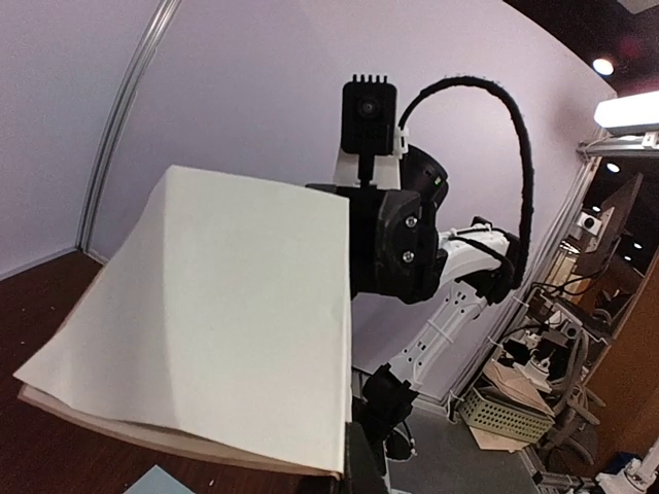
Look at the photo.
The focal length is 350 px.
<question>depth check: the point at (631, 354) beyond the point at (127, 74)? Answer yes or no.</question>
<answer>Yes.</answer>
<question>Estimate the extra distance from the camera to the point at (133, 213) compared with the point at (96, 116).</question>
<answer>Depth difference is 5 in.</answer>
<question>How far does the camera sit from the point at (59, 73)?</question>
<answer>Estimated at 17 in.</answer>
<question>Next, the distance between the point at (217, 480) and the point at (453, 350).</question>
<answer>Around 23 in.</answer>
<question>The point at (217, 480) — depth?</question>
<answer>Somewhere near 15 in.</answer>
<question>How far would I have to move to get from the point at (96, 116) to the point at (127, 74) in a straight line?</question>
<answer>Roughly 5 in.</answer>
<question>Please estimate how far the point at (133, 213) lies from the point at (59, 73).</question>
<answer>About 15 in.</answer>
